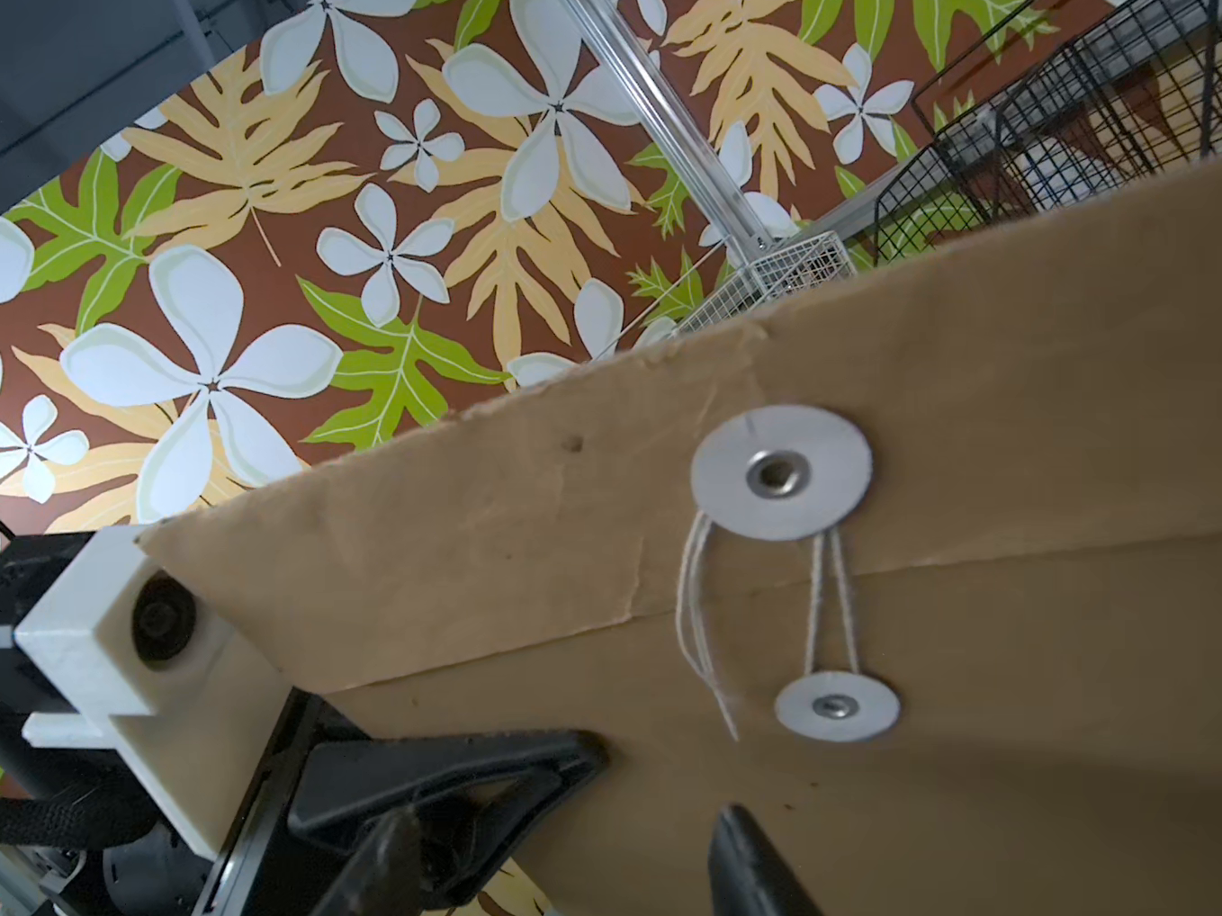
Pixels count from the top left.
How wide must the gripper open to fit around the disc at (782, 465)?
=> 1.0 inches
